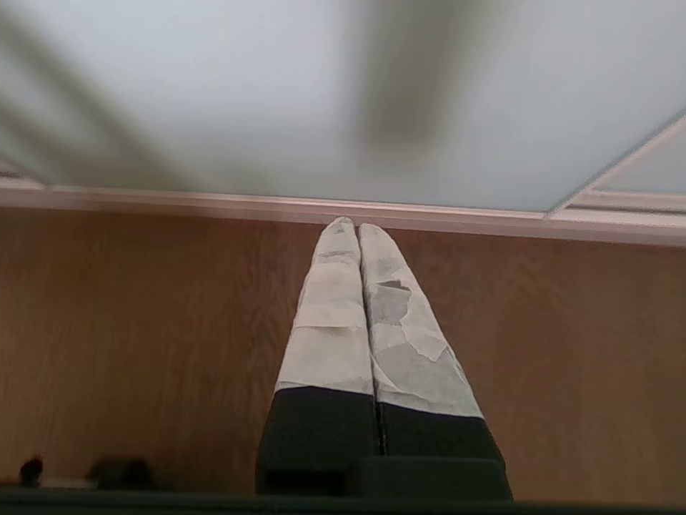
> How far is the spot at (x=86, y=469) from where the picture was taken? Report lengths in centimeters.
Somewhere near 70.7 centimeters.
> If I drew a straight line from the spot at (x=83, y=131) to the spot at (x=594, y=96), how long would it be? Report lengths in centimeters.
That's roughly 61.4 centimeters.
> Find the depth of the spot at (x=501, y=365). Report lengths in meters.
That's 0.832 meters.
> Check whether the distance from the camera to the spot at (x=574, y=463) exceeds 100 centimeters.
no
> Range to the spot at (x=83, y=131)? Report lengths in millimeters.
Its depth is about 590 millimeters.
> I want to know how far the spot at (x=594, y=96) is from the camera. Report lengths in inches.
18.4 inches from the camera.
